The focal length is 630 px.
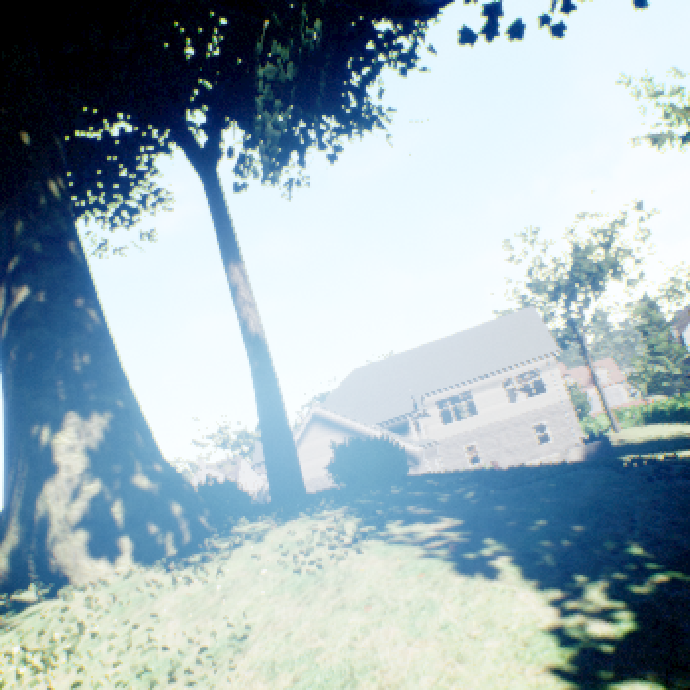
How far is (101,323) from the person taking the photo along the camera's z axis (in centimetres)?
1117

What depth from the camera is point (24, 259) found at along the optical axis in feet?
35.1

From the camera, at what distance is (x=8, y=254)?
10749 millimetres

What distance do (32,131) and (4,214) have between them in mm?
1575

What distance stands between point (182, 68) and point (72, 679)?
20.0 meters

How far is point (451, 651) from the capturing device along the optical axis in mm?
5775

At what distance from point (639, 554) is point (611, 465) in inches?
117

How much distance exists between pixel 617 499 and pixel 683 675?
387 centimetres

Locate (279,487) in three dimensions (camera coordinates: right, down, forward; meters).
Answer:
(-1.57, 3.38, 14.66)

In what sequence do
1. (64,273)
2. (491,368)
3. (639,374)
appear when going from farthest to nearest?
(639,374), (491,368), (64,273)

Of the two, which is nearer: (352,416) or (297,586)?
(297,586)

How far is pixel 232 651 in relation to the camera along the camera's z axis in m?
6.42

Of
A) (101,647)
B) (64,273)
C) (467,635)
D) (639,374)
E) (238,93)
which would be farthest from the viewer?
(639,374)

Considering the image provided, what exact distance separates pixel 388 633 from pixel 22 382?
749 centimetres

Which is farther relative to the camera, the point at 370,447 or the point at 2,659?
the point at 370,447

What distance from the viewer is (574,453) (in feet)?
116

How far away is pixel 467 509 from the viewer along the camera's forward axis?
372 inches

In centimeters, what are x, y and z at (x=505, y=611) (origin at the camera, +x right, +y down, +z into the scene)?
(159, 269, 629)

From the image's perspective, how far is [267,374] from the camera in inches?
602

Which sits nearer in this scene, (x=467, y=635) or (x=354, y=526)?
(x=467, y=635)

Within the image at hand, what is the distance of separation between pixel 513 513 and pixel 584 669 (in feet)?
12.0

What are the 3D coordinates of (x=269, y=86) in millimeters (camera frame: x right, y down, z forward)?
(-1694, -5648, 14120)

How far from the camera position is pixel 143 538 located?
10154 millimetres
